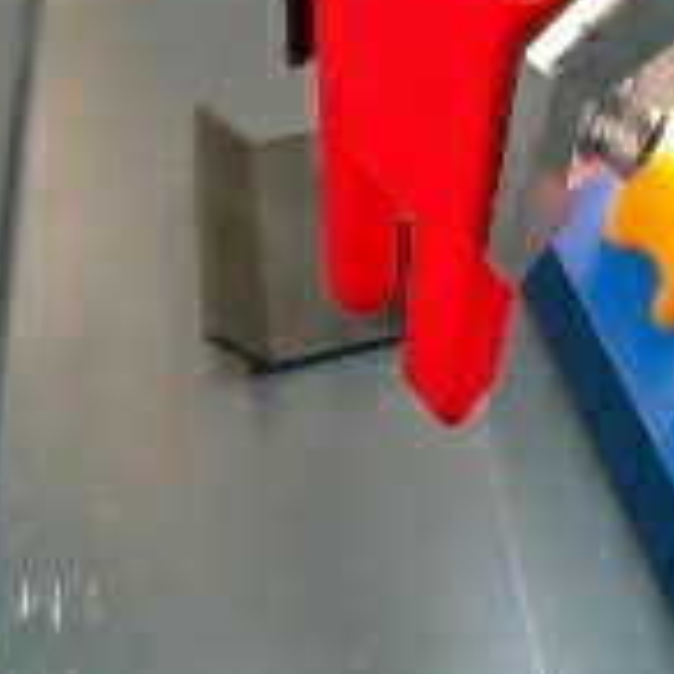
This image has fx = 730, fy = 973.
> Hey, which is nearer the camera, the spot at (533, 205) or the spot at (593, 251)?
the spot at (533, 205)
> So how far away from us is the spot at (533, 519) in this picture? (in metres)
around 0.342 metres
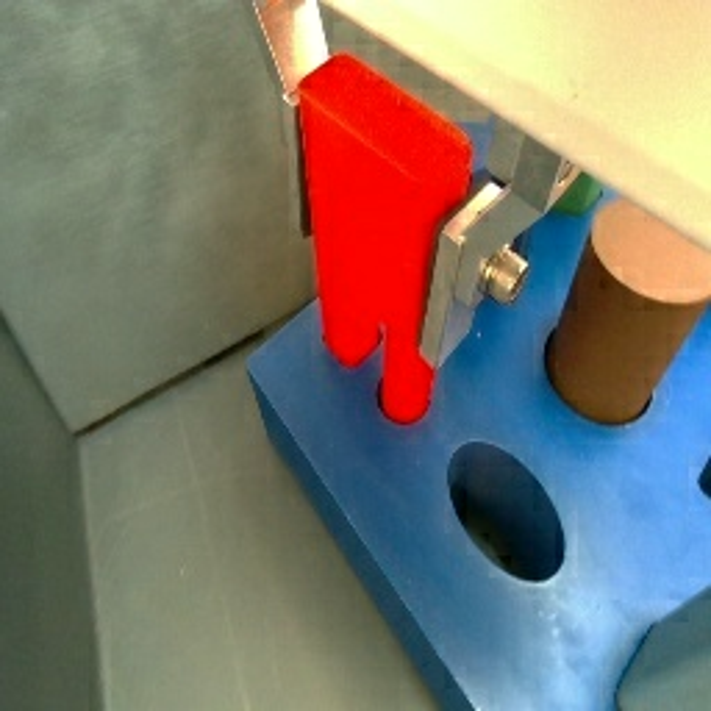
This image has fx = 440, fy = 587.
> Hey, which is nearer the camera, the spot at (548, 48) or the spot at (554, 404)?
the spot at (548, 48)
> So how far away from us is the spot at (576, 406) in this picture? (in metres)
around 0.170 metres
